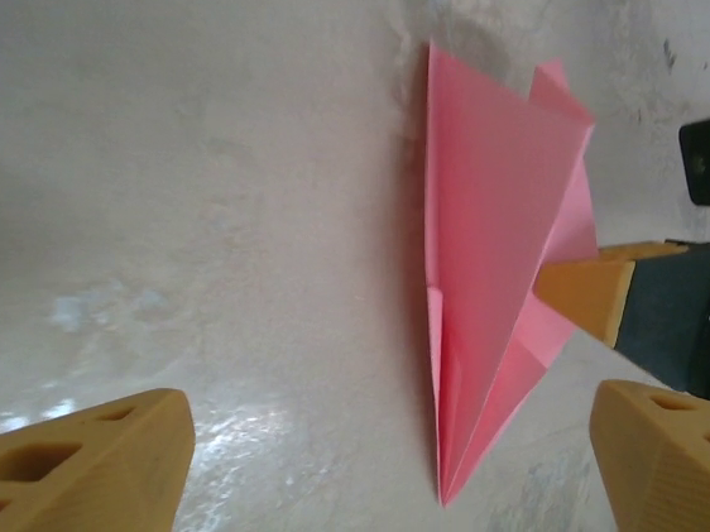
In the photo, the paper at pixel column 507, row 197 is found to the right of the gripper.
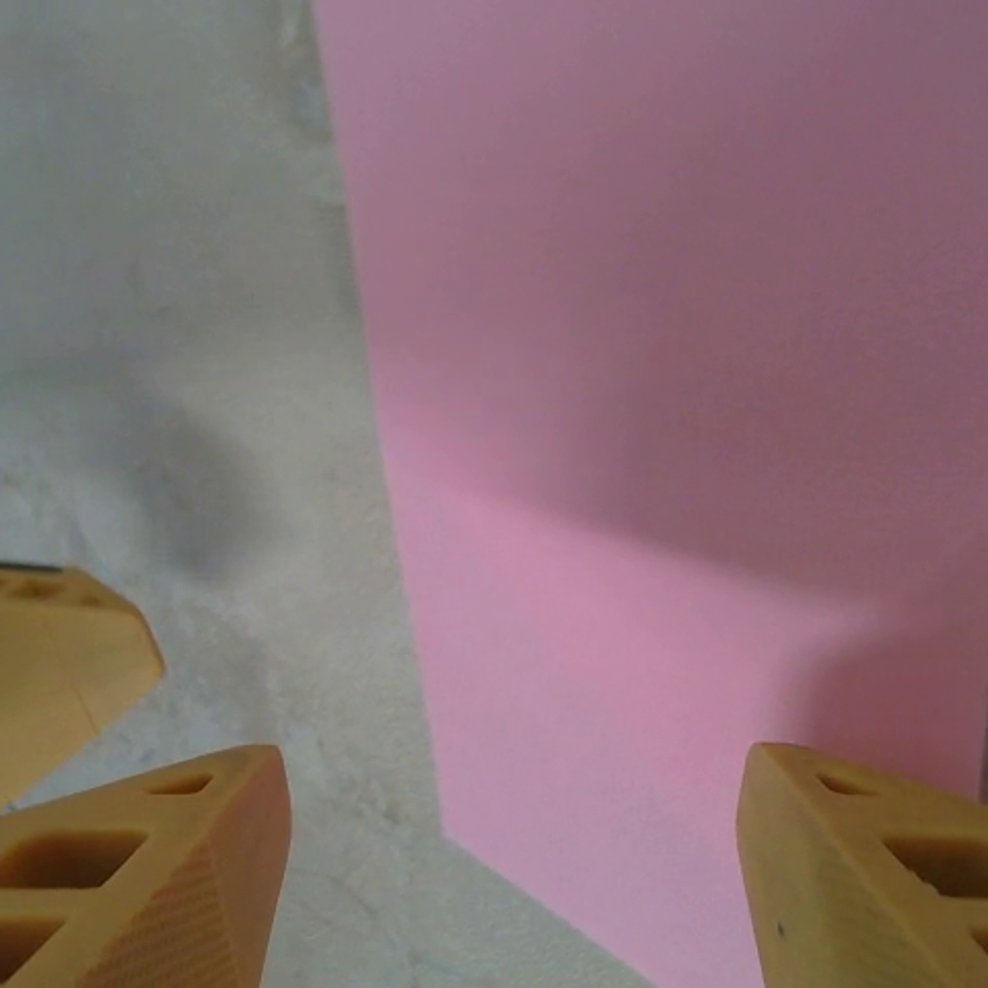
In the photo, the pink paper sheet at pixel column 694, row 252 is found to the right of the gripper.
